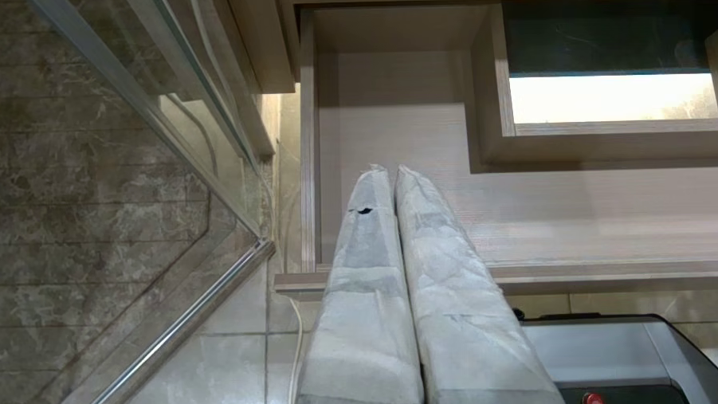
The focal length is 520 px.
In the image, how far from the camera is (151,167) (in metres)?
0.935

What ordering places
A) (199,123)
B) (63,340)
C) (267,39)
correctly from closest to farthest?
1. (199,123)
2. (267,39)
3. (63,340)

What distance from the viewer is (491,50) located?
0.663 meters

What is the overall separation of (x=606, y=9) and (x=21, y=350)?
110.7 cm

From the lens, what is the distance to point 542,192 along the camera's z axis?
0.740m

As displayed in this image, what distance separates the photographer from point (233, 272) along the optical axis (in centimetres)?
87.9

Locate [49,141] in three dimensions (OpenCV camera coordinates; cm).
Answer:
(-57.2, -11.2, 94.2)

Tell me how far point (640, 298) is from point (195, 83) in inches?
31.50

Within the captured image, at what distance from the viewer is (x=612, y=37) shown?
32.60 inches

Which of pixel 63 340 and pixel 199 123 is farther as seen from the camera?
pixel 63 340

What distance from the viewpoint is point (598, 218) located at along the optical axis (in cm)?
74.1

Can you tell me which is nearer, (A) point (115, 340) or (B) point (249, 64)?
(B) point (249, 64)

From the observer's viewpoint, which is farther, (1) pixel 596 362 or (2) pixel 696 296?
(2) pixel 696 296

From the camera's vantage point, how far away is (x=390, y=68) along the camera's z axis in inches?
30.07

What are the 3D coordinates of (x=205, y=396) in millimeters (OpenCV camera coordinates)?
(-257, 324, 854)

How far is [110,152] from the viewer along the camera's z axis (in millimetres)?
940

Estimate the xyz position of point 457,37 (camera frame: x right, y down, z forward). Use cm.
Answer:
(13.7, -23.2, 74.0)

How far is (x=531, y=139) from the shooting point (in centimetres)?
64.3

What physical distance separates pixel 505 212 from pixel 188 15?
477 mm

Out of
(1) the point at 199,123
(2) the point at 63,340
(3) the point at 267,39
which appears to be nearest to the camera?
(1) the point at 199,123

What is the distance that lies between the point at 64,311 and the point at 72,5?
2.337 feet

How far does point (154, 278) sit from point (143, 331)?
89 mm

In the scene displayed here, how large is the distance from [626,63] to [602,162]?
18.7cm
